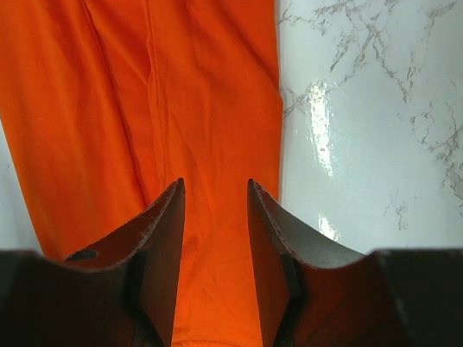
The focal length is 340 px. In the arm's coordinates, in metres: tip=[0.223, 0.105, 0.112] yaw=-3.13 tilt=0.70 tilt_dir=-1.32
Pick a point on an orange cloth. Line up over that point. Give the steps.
Orange cloth: at (130, 49)
Spot straight below the gripper: (242, 146)
Gap right in the image ~ -0.080 m
Gap up in the image ~ 0.069 m
Image right, in the arm's axes = (cos(yaw), sin(yaw)) = (cos(-3.13), sin(-3.13)) = (-1.000, -0.012)
Image up, in the arm's axes = (-sin(yaw), cos(yaw)) = (0.012, -1.000)
Move = gap right * image right + gap up * image up = -0.080 * (-1.000, -0.012) + 0.069 * (0.012, -1.000) = (0.081, -0.068) m
Goal = tip + move = (0.223, 0.105) + (0.081, -0.068) = (0.304, 0.037) m
Length of the move = sqrt(0.081**2 + (-0.068)**2) = 0.106 m
Lined up before the move (within 0.02 m)? 0.106 >= 0.02, so no
